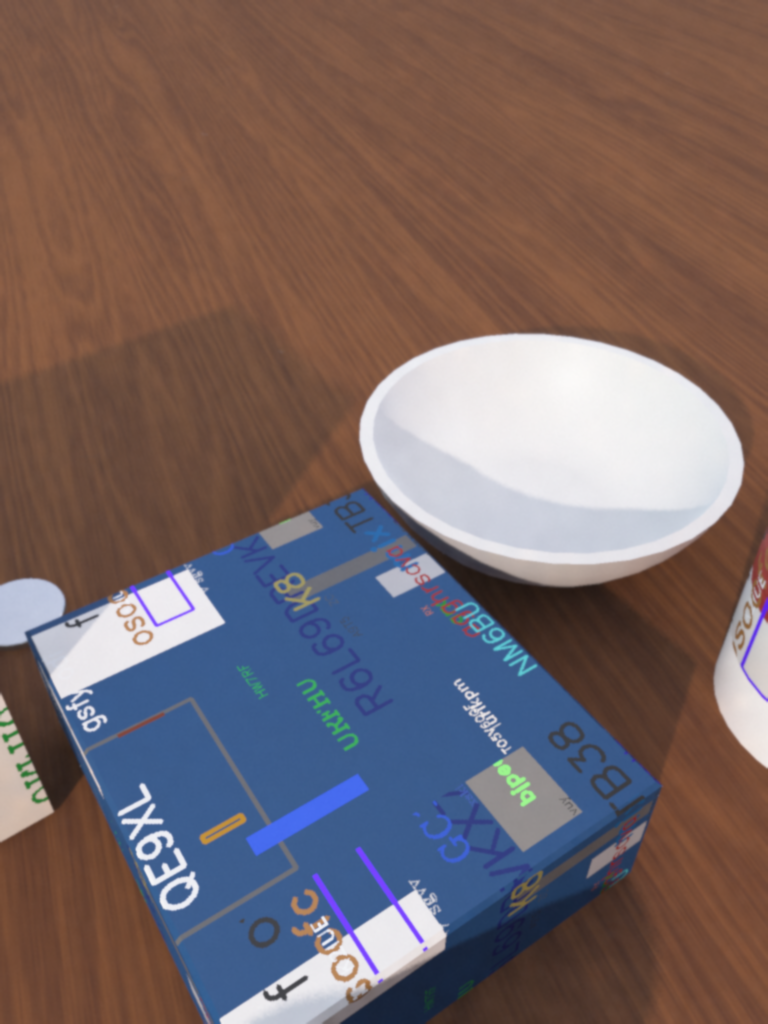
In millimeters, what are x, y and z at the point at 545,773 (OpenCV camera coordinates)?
(25, 41, 142)

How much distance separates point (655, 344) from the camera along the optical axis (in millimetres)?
292

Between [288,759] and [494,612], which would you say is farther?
[494,612]

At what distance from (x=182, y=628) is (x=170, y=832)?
40 mm

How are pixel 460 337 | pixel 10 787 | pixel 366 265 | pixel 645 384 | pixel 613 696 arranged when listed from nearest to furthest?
pixel 10 787
pixel 613 696
pixel 645 384
pixel 460 337
pixel 366 265

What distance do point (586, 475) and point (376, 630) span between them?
0.312 ft

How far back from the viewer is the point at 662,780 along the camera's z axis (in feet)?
0.572

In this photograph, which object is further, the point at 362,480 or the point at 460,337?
the point at 460,337

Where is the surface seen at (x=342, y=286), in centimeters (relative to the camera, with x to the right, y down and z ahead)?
(-1.5, -7.9, 32.1)

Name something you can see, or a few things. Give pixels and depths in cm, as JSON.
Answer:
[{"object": "bowl", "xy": [550, 457], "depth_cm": 24.2}]

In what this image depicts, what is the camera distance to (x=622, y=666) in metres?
0.195

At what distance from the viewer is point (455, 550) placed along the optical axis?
190mm

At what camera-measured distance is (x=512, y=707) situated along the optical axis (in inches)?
5.97

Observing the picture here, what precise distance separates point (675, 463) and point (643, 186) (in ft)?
0.685

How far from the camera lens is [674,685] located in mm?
191

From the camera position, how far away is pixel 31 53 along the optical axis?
53.2cm

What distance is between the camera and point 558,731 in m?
0.148

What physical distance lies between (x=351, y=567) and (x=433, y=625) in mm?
21
